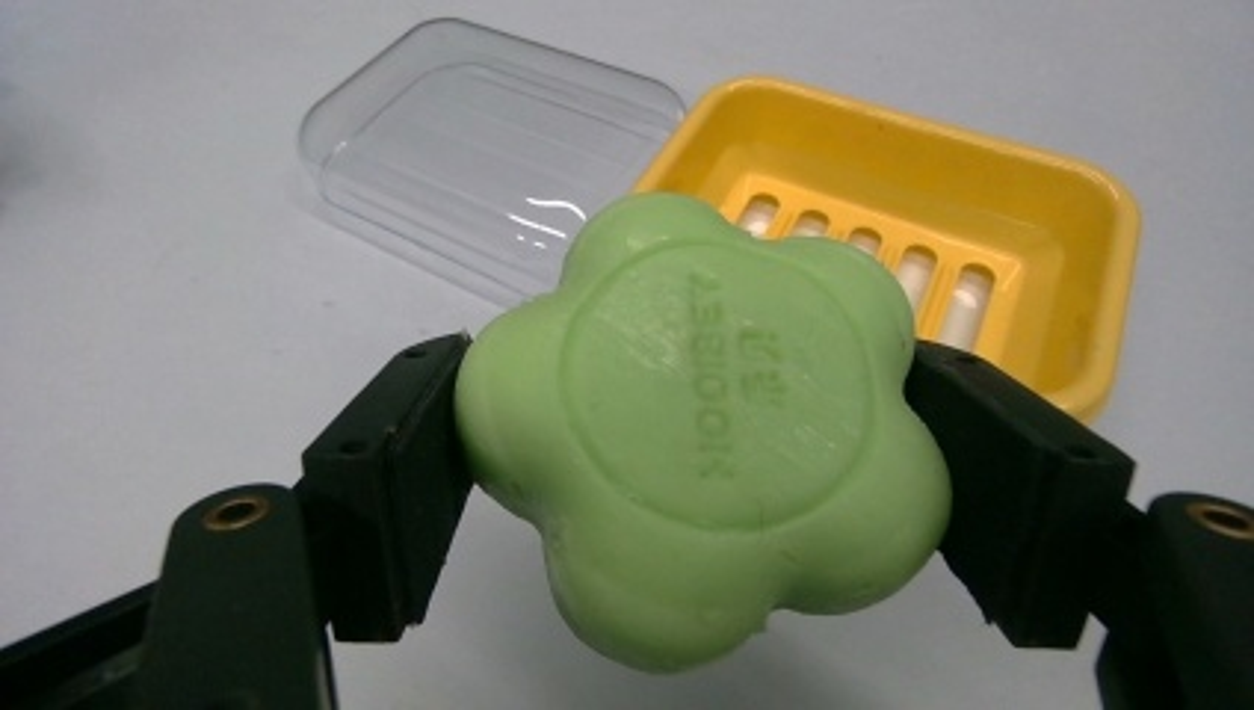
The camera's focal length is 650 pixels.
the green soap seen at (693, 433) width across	6 cm.
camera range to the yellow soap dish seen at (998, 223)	20 cm.
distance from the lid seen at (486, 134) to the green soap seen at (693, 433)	22 cm.
